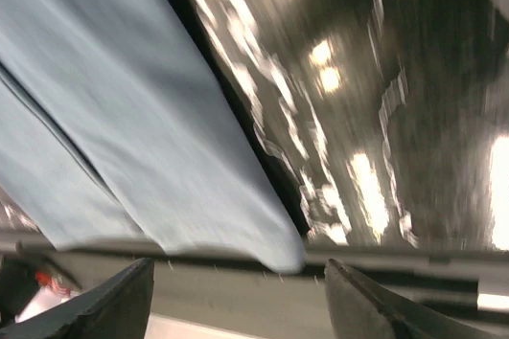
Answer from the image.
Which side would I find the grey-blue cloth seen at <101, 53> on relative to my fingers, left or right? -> Left, as far as I can tell.
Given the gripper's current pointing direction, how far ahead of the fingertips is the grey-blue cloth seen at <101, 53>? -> Around 0.073 metres forward.
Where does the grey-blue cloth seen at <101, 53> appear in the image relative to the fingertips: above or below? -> In the image, the grey-blue cloth seen at <101, 53> is above the fingertips.
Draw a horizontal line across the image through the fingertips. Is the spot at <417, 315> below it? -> Yes.
